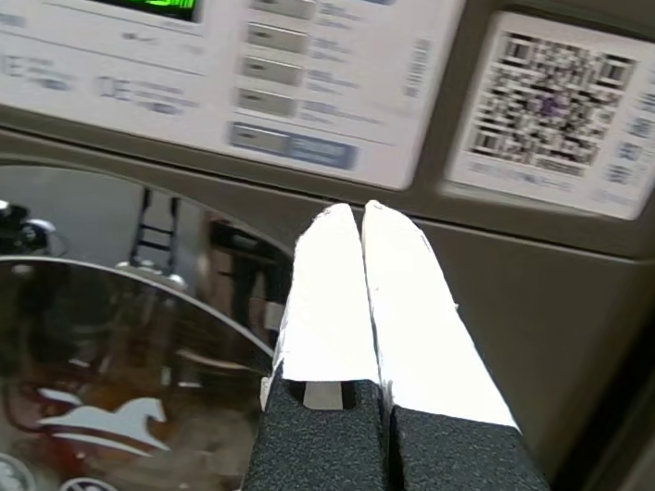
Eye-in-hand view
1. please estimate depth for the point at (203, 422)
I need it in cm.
41.9cm
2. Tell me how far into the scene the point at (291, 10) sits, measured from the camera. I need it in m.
0.276m
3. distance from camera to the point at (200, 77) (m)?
0.294m
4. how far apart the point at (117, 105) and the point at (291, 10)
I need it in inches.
4.0in
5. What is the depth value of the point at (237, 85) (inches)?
11.6in
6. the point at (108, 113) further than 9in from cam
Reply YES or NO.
YES
